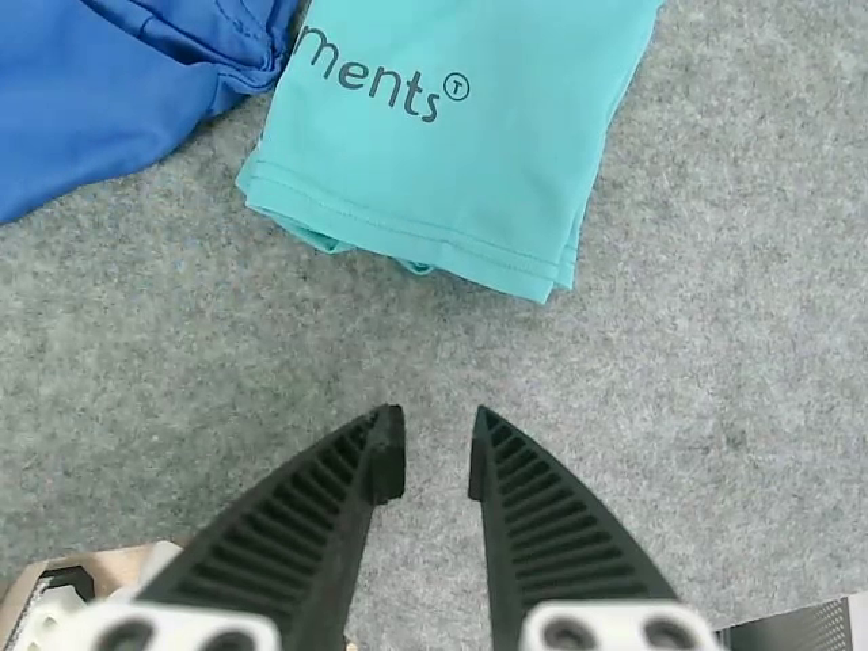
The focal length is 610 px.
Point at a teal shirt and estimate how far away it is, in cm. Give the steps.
Position in the image: (436, 132)
Edges: (282, 76), (601, 151)
Size in pixels = √((601 - 282)² + (151 - 76)²) = 328 px
Actual size ≈ 13.4 cm
Distance from the camera = focal length × actual size / size in pixels = 610 × 13.4 / 328 = 24.9 cm
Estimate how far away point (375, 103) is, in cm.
24.4
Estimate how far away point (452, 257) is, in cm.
24.4
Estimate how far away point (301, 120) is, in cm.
23.1
